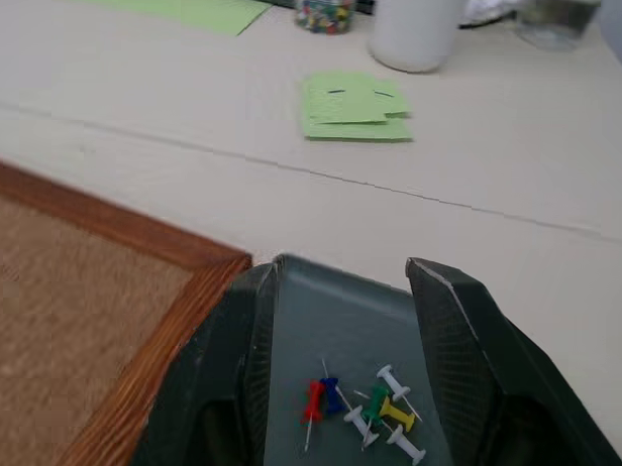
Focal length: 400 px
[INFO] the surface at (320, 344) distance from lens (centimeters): 17.7
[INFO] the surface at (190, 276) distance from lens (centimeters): 17.9
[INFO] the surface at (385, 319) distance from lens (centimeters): 18.9
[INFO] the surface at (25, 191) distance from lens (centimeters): 20.0
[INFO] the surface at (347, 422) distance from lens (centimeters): 15.8
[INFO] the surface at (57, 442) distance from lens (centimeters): 13.0
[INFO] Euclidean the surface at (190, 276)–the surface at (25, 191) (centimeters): 10.2
